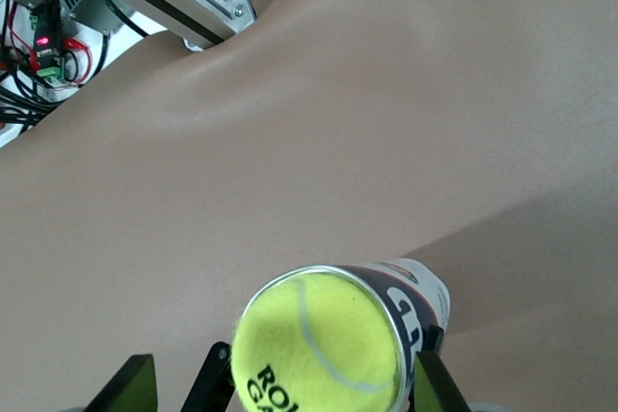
Question: How far must I translate sideways so my jaws align with the ball? [cm]
Answer: right by 1.1

Question: What's the camera's distance to the ball? [cm]
Answer: 15.7

